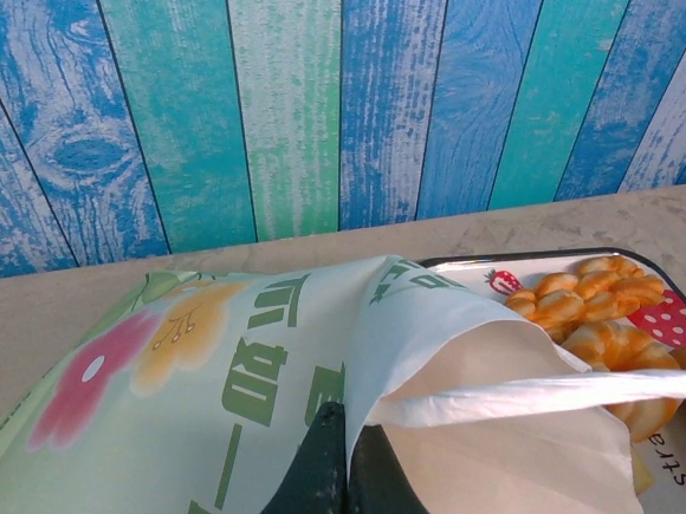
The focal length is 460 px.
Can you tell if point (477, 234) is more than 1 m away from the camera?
No.

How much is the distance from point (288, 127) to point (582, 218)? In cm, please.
~36 cm.

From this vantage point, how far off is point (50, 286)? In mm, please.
~447 mm.

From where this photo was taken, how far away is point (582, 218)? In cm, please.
~55 cm.

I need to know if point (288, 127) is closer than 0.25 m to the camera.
No.

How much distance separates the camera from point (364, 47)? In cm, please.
~42 cm.

